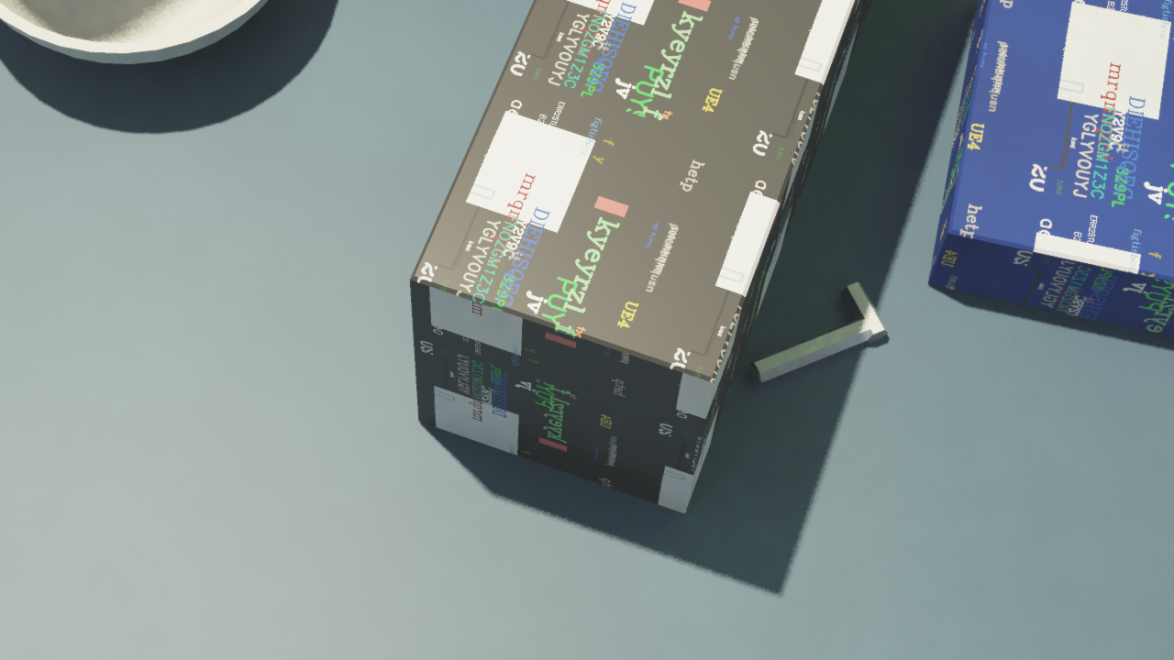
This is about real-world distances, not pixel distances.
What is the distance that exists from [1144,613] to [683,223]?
0.500 ft

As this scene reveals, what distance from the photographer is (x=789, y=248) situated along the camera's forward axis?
58.4 cm

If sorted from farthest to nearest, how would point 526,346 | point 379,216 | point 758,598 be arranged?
point 379,216 > point 758,598 > point 526,346

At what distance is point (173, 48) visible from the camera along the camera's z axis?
1.867 feet

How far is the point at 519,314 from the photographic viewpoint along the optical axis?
486 millimetres

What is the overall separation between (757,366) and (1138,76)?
0.403ft

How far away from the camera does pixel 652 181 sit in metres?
0.501

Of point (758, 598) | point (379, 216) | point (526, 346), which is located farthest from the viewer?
point (379, 216)

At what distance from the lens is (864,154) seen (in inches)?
23.51

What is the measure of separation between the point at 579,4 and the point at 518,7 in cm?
9.4

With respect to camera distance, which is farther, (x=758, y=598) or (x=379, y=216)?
(x=379, y=216)

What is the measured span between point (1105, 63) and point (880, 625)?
0.156 meters

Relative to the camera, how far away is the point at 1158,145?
0.568 meters

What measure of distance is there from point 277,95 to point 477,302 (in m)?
0.136

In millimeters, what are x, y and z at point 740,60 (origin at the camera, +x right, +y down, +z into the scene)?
(35, -61, 516)

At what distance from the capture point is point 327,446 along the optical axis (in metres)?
0.555

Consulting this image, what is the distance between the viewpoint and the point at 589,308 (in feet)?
1.598

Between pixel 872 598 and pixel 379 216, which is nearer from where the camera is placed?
pixel 872 598

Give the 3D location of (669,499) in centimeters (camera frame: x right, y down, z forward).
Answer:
(2.0, 4.1, 54.6)

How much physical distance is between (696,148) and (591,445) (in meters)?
0.077

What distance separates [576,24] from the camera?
51.9 cm

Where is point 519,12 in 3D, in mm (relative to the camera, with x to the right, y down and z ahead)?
(-18, -86, 612)
